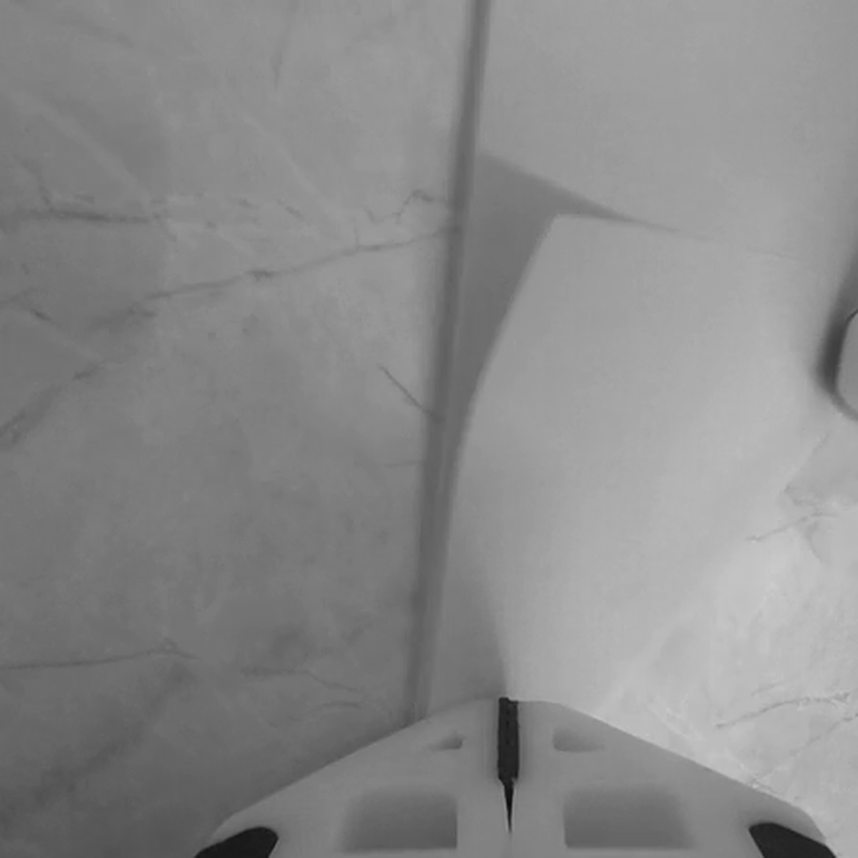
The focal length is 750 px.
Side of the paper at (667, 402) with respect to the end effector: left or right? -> right
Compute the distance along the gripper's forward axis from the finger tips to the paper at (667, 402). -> 2.3 cm
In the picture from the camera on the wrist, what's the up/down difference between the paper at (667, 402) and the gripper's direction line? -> up: 3.7 cm
